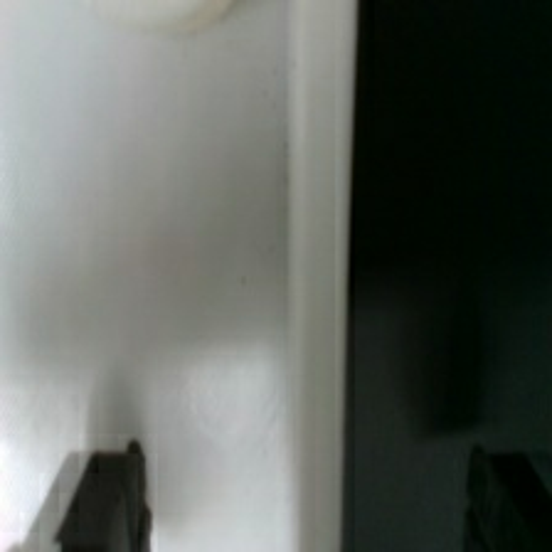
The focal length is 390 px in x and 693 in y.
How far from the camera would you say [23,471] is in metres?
0.10

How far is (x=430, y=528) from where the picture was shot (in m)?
0.11

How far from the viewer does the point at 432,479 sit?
104 millimetres

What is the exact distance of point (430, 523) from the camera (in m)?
0.11

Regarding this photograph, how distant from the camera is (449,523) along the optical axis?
0.11 meters

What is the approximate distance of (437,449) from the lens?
10.3 centimetres

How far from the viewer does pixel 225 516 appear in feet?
0.34

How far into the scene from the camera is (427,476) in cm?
10.4

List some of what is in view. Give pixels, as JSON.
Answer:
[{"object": "round socket", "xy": [168, 8]}]
